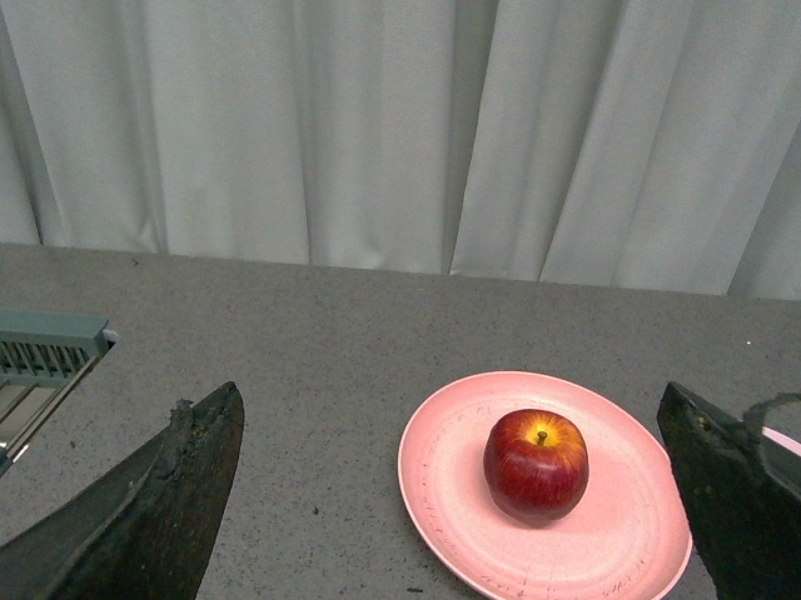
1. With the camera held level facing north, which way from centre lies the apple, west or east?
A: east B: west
A
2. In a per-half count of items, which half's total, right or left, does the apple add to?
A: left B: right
B
